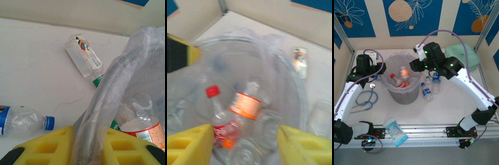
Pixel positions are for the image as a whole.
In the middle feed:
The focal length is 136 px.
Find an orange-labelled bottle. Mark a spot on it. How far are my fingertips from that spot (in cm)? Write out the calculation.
Where the fingertips would meet: pixel (245, 130), depth ~ 9.4 cm
Orange-labelled bottle: pixel (245, 105), depth ~ 26.5 cm
Ahead = object depth - fingertip depth = 26.5 - 9.4 = 17.1 cm
Right of the fingertips ~ 0.3 cm
Down from the fingertips ~ 1.0 cm
Distance = sqrt(ahead**2 + right**2 + down**2) = sqrt(17.1**2 + 0.3**2 + 1.0**2) = 17.1 cm
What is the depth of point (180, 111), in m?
0.249
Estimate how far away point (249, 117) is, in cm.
26.3
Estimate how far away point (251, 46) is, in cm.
23.8
